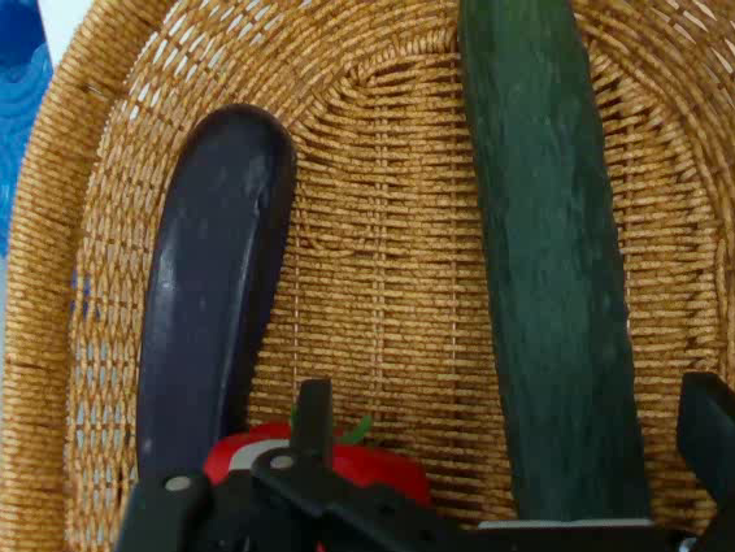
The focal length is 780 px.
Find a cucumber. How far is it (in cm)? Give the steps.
Location: (551, 260)
Opposite edges: (487, 267), (620, 251)
Span in the image = √((620 − 487)² + (267 − 251)²) = 134 px
Physical span ≈ 3.6 cm
Depth = focal length × physical span / span in the image = 780 × 3.6 / 134 = 21.0 cm
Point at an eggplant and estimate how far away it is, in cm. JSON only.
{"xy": [211, 285], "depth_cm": 25.9}
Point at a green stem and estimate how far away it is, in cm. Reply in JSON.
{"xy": [359, 430], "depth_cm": 27.1}
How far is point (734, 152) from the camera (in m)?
0.233
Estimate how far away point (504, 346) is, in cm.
21.9
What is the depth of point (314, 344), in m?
0.284
